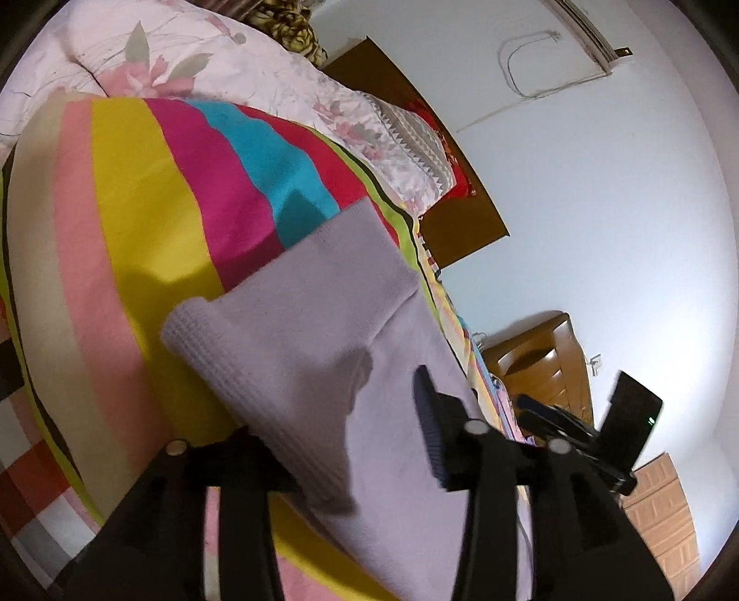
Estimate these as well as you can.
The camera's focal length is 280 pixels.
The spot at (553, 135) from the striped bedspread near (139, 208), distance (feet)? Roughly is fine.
6 feet.
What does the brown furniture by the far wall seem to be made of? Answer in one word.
Wood
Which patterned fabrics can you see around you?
Striped cover, floral bedding, checked cloth
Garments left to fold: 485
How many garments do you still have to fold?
485 garments
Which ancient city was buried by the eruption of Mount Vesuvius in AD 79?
Pompeii
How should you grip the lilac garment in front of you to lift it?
Pinch a fold gently and lift slowly
